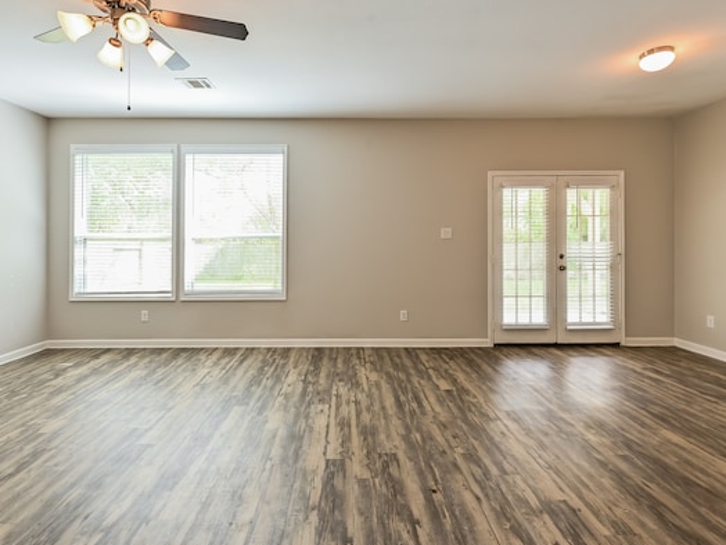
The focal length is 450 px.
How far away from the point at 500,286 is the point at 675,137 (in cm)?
284

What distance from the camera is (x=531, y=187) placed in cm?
544

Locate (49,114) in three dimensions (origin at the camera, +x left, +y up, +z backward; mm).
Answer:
(3680, 1856, -5395)

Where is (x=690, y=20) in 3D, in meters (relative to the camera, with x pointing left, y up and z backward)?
(-2.27, 1.75, -3.04)

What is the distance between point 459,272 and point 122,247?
412cm

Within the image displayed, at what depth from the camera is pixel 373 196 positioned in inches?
217

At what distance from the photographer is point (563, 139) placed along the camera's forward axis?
5476mm

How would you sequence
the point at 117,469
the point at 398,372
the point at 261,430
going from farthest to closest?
the point at 398,372 → the point at 261,430 → the point at 117,469

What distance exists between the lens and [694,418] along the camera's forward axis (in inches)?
121

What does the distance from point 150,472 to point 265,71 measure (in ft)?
10.8

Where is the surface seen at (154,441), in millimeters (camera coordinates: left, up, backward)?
(1283, -1042, -2805)

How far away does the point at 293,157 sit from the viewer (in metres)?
5.52

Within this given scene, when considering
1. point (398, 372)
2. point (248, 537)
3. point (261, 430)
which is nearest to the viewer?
point (248, 537)

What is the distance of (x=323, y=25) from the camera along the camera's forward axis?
3195 mm

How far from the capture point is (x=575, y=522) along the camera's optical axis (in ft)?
6.22

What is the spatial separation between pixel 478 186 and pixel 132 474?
4.60 metres

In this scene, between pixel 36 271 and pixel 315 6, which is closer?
pixel 315 6

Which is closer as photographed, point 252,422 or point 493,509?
point 493,509

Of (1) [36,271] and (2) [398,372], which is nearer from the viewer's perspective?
(2) [398,372]

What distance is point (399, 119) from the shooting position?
5486 millimetres

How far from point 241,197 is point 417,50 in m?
2.89

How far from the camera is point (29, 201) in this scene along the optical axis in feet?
17.3

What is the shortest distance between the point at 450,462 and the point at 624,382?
2.41 metres
